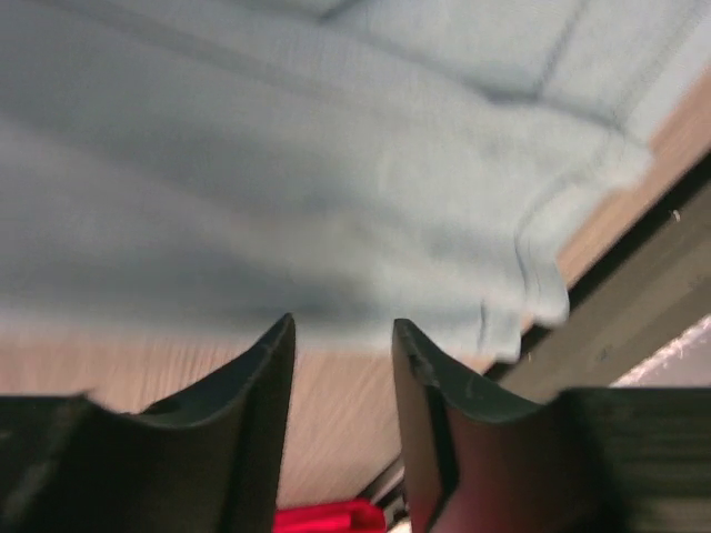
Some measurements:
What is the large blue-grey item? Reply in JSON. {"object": "folded cloth or garment"}
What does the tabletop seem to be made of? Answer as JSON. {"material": "wood"}
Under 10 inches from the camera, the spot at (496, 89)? yes
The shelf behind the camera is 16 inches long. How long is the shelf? 16 inches
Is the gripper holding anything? No, its jaws are open with nothing between them.
